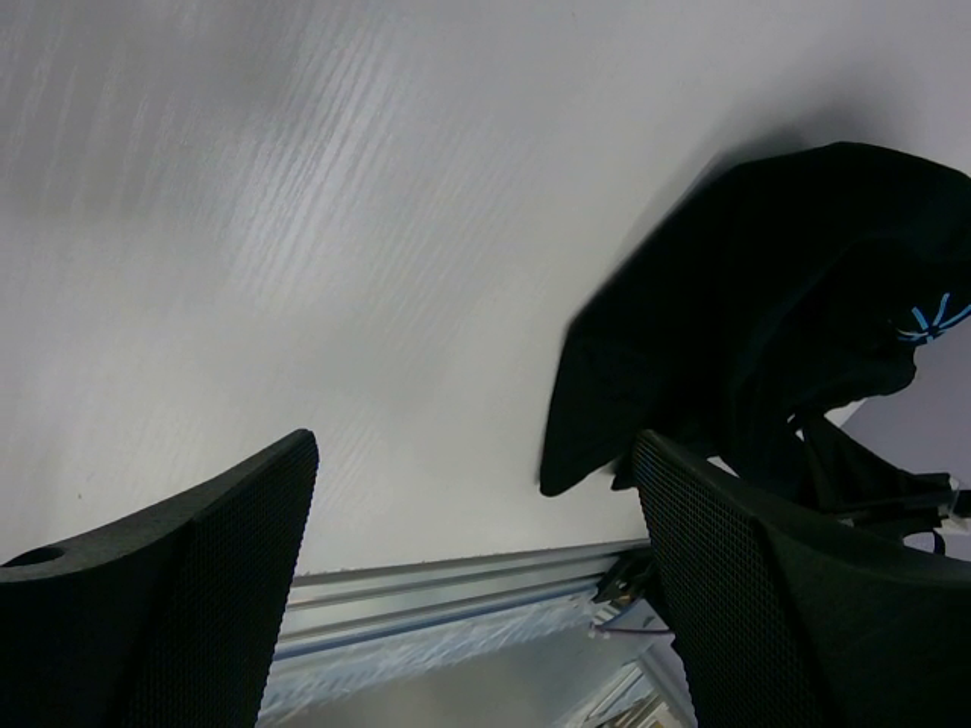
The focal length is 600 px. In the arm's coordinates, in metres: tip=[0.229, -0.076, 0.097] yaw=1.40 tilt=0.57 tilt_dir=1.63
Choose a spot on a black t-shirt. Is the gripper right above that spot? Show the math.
Black t-shirt: pixel (759, 304)
Where the gripper would land: (341, 273)
Error right in the image ~ 0.160 m
Error up in the image ~ -0.038 m
Image right, in the arm's axes = (cos(yaw), sin(yaw)) = (cos(1.40), sin(1.40)) = (0.170, 0.985)
Image up, in the arm's axes = (-sin(yaw), cos(yaw)) = (-0.985, 0.170)
Move = error right * image right + error up * image up = 0.160 * (0.170, 0.985) + (-0.038) * (-0.985, 0.170) = (0.065, 0.151) m
Target = tip + move = (0.229, -0.076) + (0.065, 0.151) = (0.294, 0.075) m
Distance to move = sqrt(0.065**2 + 0.151**2) = 0.164 m
Lined up (within 0.02 m)? 0.164 >= 0.02, so no
